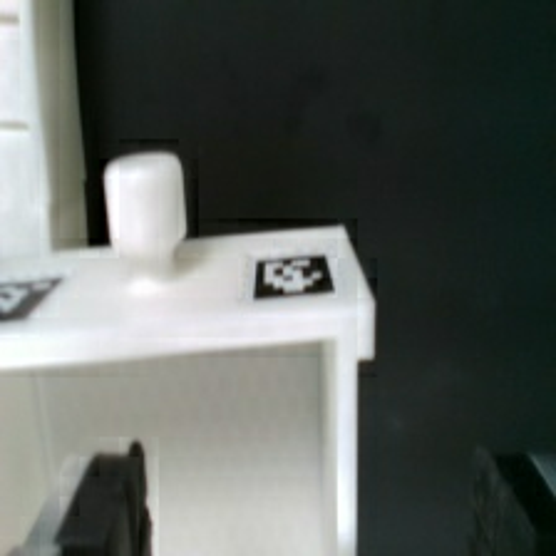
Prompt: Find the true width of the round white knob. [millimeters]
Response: 19mm

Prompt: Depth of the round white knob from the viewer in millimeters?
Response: 98mm

